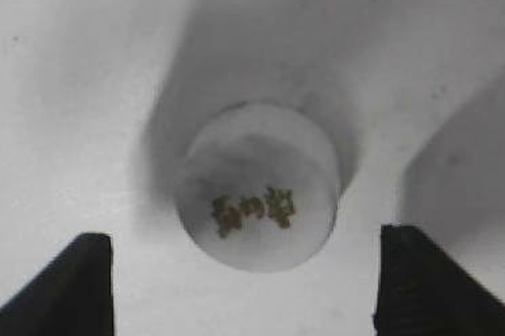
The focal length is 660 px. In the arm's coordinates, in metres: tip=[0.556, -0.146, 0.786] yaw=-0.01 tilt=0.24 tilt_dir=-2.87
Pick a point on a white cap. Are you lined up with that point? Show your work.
White cap: pixel (258, 188)
Where the gripper would land: (254, 255)
Offset right in the picture ~ 0.003 m
Offset up in the picture ~ 0.023 m
Picture right, in the arm's axes = (cos(yaw), sin(yaw)) = (cos(-0.01), sin(-0.01)) = (1.000, -0.010)
Picture up, in the arm's axes = (-sin(yaw), cos(yaw)) = (0.010, 1.000)
Move = offset right * picture right + offset up * picture up = 0.003 * (1.000, -0.010) + 0.023 * (0.010, 1.000) = (0.003, 0.023) m
New position = tip + move = (0.556, -0.146) + (0.003, 0.023) = (0.559, -0.123) m
Length of the move = sqrt(0.003**2 + 0.023**2) = 0.023 m
Lined up (within 0.02 m)? 0.023 >= 0.02, so no
